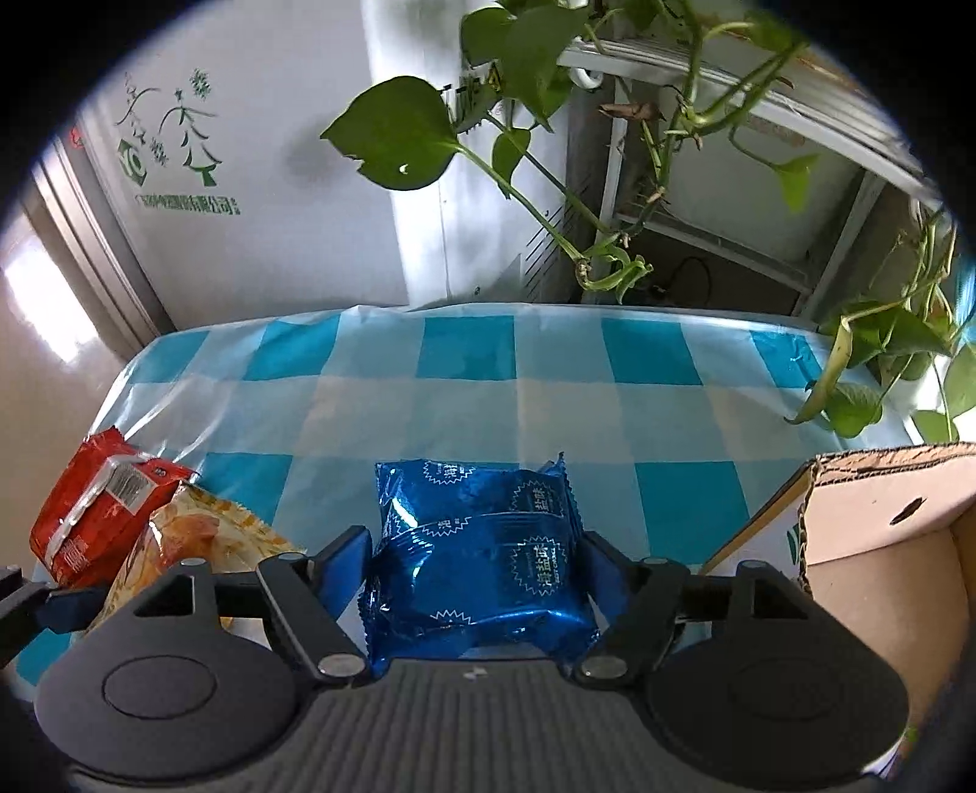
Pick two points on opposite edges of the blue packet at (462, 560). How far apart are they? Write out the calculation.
Physical size ≈ 5.9 cm
Edges: (370, 568), (577, 552)
Size in pixels = √((577 − 370)² + (568 − 552)²) = 208 px
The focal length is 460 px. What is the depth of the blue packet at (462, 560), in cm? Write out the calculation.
Depth = focal length × physical size / size in pixels = 460 × 5.9 / 208 = 13.0 cm
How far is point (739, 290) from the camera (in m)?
0.546
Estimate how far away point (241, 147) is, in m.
0.231
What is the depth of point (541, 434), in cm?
22.2
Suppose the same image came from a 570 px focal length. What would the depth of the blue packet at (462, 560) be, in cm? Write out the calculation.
Depth = focal length × physical size / size in pixels = 570 × 5.9 / 208 = 16.2 cm
